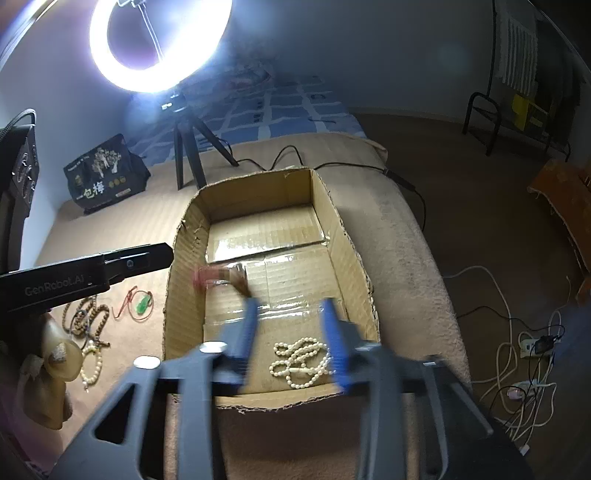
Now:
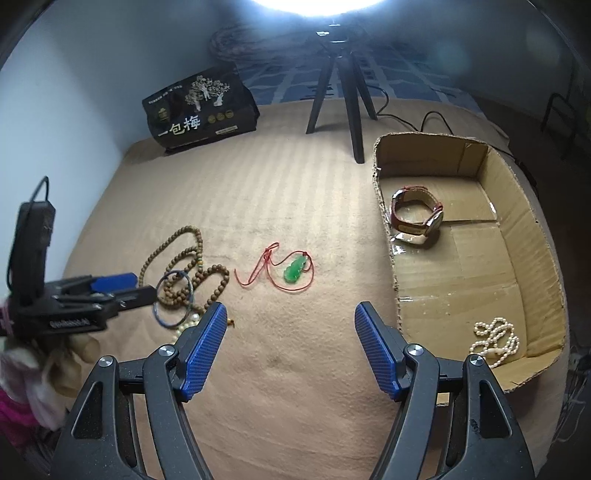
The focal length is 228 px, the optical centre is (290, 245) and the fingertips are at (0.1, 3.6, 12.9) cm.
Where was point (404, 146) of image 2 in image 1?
[224, 191]
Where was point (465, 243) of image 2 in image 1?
[278, 269]
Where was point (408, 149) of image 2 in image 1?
[230, 193]
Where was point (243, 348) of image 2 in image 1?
[115, 362]
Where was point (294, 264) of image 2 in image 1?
[143, 301]
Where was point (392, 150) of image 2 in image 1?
[216, 198]
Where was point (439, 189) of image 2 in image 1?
[262, 223]
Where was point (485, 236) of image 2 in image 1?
[304, 259]
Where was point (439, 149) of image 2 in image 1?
[259, 186]
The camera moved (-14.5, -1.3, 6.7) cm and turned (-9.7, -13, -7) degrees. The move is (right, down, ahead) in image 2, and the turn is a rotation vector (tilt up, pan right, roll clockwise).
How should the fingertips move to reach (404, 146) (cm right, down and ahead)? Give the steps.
Same point in image 1: (224, 191)
Lens distortion: too large to triangulate
Depth by eye ≈ 22.4 cm
Right of the camera ≈ 13.3 cm
Down from the camera ≈ -11.6 cm
From the fingertips = (right, down, depth) − fingertips = (13.3, -11.6, 22.4) − (0.1, 3.6, 12.9) = (13.2, -15.2, 9.5) cm
Is that point where the fingertips would close? no
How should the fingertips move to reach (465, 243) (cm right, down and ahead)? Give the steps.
Same point in image 1: (278, 269)
Lens distortion: too large to triangulate
Depth by eye ≈ 19.4 cm
Right of the camera ≈ 18.9 cm
Down from the camera ≈ -0.3 cm
From the fingertips = (right, down, depth) − fingertips = (18.9, -0.3, 19.4) − (0.1, 3.6, 12.9) = (18.8, -3.9, 6.5) cm
Is that point where the fingertips would close? no
